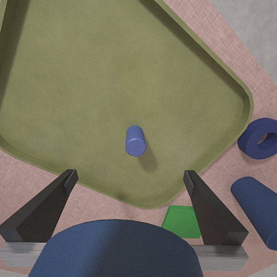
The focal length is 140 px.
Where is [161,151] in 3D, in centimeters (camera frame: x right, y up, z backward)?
(3.9, -2.1, -22.7)

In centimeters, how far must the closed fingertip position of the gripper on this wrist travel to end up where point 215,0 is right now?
99.7

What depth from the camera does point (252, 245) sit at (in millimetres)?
386

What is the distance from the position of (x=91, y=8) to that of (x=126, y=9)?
3.7 centimetres

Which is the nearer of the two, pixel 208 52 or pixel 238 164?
pixel 208 52

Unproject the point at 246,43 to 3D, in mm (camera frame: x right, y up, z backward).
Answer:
(612, 542, -777)

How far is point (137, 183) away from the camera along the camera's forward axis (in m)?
0.26

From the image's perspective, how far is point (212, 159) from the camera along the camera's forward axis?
0.736ft

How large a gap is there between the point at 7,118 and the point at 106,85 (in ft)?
0.48

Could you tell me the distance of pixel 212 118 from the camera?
206 mm

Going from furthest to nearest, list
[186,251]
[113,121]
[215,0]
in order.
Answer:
[215,0] → [113,121] → [186,251]

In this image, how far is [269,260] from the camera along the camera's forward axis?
433mm

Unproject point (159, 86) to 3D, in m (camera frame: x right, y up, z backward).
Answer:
(0.028, 0.069, -0.182)

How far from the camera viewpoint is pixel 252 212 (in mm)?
222

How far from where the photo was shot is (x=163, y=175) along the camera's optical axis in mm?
250

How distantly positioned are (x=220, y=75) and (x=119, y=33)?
0.454 ft

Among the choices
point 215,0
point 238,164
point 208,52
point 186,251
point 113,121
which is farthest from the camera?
point 215,0

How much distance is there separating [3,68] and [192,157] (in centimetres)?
29.0

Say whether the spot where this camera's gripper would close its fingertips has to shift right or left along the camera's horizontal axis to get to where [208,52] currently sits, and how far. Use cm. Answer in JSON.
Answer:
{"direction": "right", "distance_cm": 8.8}

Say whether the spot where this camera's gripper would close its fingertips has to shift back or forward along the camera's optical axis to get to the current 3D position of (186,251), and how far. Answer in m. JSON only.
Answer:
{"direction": "back", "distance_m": 0.080}

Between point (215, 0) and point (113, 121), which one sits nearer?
point (113, 121)

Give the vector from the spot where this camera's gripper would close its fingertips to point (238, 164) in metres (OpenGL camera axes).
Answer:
(0.194, -0.014, -0.118)

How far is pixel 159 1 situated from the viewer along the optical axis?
0.443 ft

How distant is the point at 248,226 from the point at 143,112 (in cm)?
40.2

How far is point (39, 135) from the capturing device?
20.3cm

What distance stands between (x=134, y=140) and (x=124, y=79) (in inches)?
3.20

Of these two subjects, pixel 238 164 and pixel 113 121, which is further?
pixel 238 164
